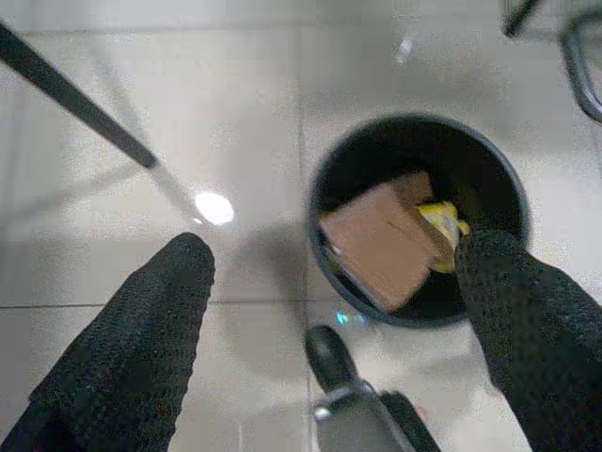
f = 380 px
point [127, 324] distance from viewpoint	2.6 in
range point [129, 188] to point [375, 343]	20.5 in
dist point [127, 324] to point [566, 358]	2.9 in
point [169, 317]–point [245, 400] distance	24.7 in
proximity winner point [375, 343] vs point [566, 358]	point [566, 358]
